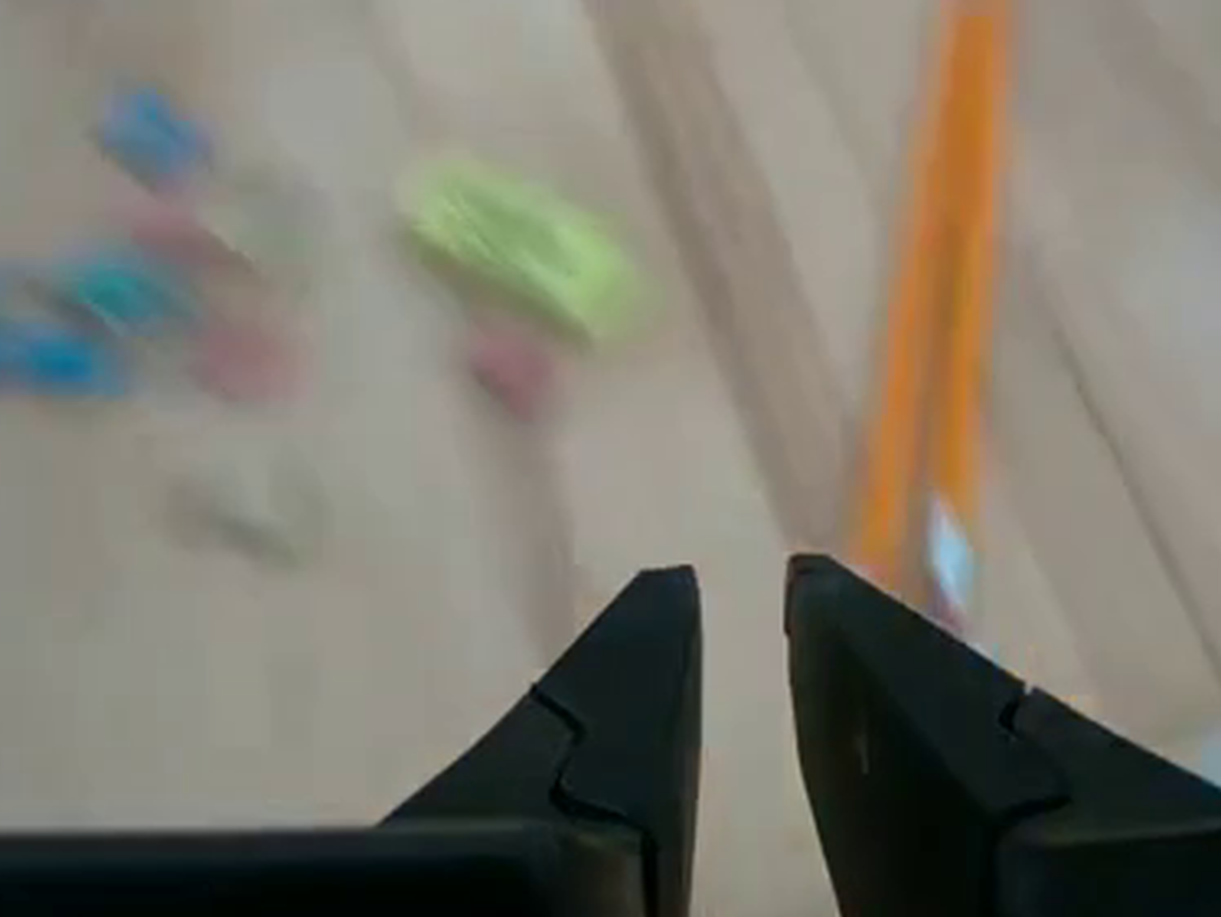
- longest side of the yellow eraser: 5.5 centimeters.
